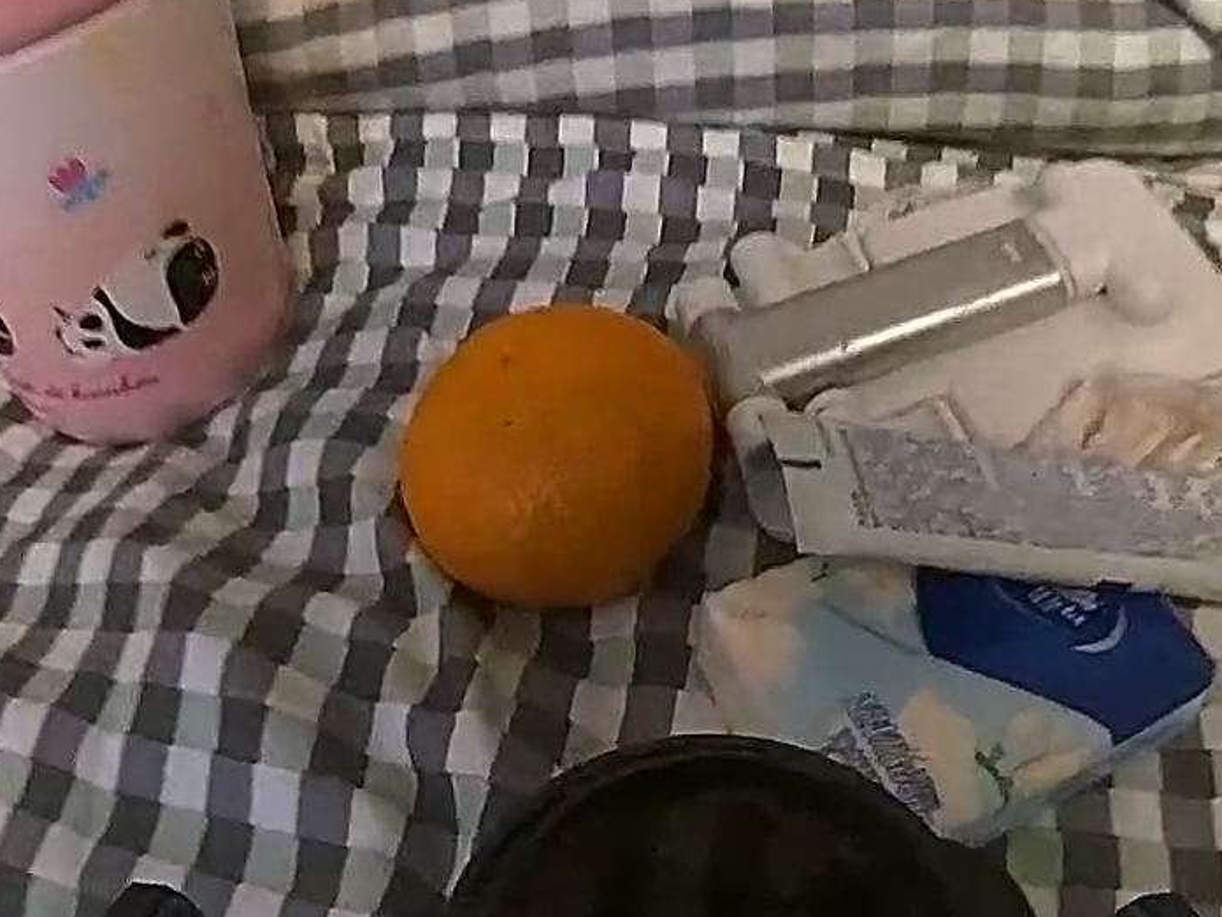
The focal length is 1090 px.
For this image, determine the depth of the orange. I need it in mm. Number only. 173
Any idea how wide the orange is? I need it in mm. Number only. 53
